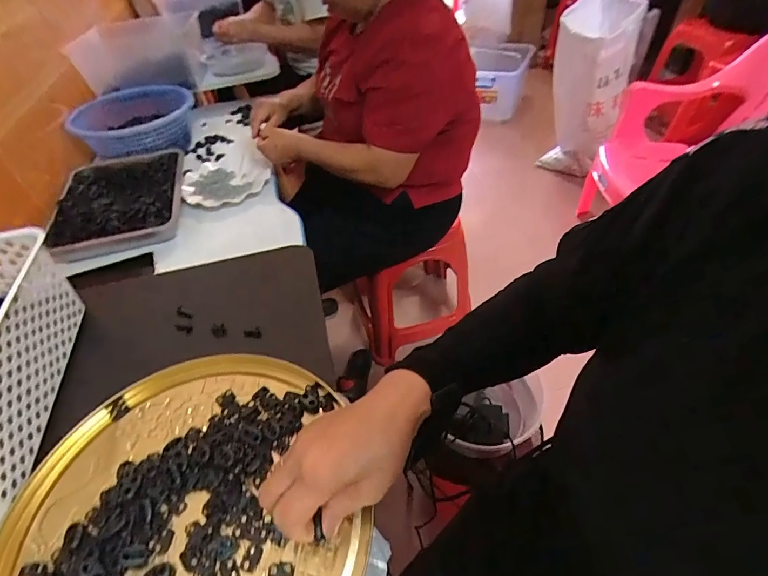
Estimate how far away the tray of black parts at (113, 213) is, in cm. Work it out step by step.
Endpoints: (46, 232), (181, 202)
Actual size ~ 28.2 cm
Size in the image = sqrt((181 - 46)**2 + (232 - 202)**2) = 138 px
Focal length ~ 430 px
Depth = focal length * actual size / size in the image = 430 * 28.2 / 138 = 87.9 cm
